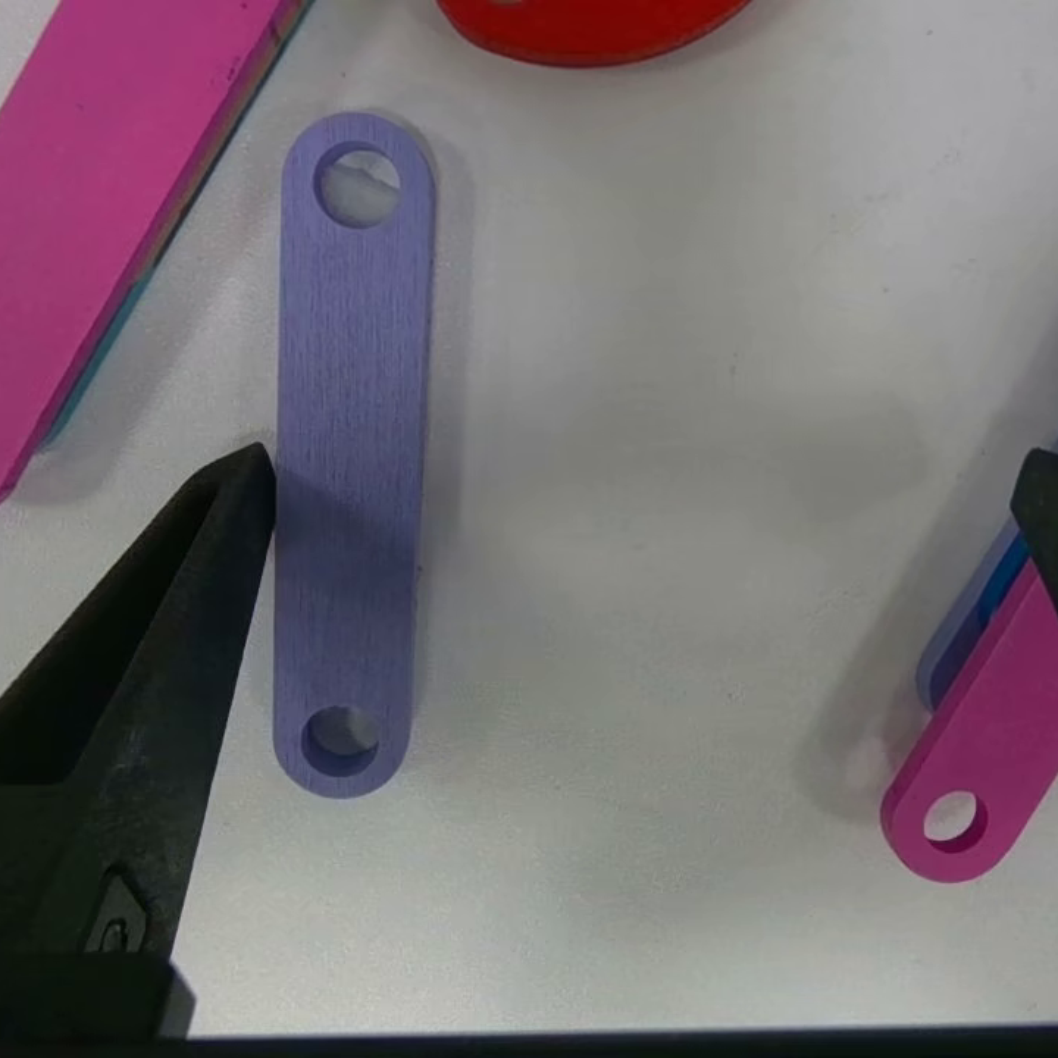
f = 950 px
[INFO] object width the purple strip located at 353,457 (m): 0.018
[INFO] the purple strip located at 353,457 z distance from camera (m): 0.120
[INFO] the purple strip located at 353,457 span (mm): 88
